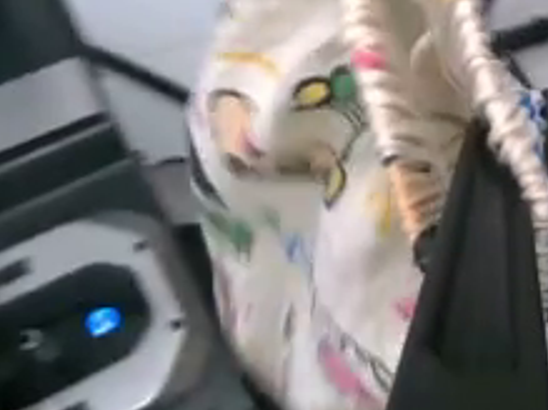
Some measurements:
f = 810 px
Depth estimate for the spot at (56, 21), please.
577 mm.
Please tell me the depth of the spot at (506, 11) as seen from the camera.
That's 1335 mm.
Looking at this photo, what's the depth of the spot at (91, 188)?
That's 555 mm.
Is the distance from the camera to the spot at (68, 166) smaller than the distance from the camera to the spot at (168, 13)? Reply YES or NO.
YES
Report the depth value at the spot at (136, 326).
I'd say 523 mm.
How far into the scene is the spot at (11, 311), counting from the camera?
That's 517 mm.
